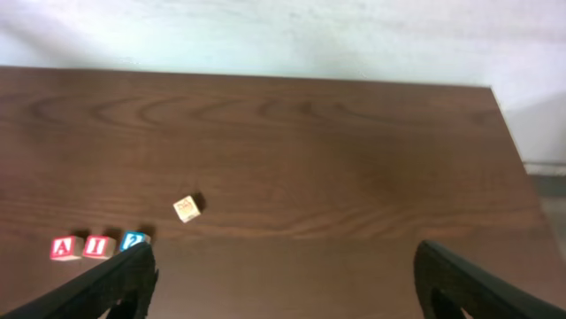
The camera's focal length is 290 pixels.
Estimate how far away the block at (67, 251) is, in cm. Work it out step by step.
Actual size ≈ 3.4 cm
Opposite edges: (67, 237), (67, 260)
Size in the image = 260 - 237 = 23 px
Depth = focal length · actual size / size in the image = 290 · 3.4 / 23 = 42.9 cm
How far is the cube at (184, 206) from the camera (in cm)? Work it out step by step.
Actual size ≈ 3.5 cm
Opposite edges: (181, 199), (191, 218)
Size in the image = √((191 - 181)² + (218 - 199)²) = 21 px
Depth = focal length · actual size / size in the image = 290 · 3.5 / 21 = 48.3 cm
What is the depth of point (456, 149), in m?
0.595
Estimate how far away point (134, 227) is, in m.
0.478
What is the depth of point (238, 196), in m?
0.515
